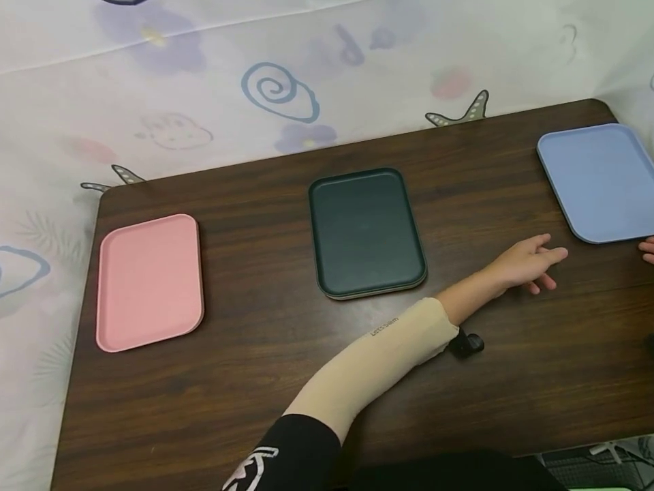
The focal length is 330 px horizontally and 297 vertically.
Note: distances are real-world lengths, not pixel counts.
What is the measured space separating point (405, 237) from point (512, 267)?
0.568 ft

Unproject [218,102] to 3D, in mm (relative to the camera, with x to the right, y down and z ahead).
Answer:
(-165, -246, 540)

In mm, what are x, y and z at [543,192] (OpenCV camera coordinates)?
(376, -103, 524)

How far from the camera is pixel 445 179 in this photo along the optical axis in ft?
1.866

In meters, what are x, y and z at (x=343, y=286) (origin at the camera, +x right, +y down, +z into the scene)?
(0.026, 0.070, 0.500)

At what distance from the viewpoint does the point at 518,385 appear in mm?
420

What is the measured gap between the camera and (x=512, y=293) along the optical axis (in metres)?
0.469

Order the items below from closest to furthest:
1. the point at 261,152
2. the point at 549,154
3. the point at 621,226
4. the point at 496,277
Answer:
the point at 496,277
the point at 621,226
the point at 549,154
the point at 261,152

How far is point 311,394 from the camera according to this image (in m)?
0.343

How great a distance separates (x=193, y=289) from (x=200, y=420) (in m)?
0.211

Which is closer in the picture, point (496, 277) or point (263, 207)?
point (496, 277)

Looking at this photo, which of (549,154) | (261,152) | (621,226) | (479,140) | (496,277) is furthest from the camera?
(261,152)

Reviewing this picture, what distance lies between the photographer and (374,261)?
504 mm

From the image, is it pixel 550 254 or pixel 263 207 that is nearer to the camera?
pixel 550 254

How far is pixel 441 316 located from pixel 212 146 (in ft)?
1.725

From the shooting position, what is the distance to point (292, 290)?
55.3cm

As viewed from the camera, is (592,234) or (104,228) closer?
(592,234)

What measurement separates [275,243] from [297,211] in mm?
76

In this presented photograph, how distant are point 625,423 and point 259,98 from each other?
731 millimetres

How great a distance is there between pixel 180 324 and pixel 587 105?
85.5 cm

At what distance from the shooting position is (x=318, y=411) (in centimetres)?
33.6

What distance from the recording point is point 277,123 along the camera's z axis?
58.9 cm

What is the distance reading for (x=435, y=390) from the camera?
442mm
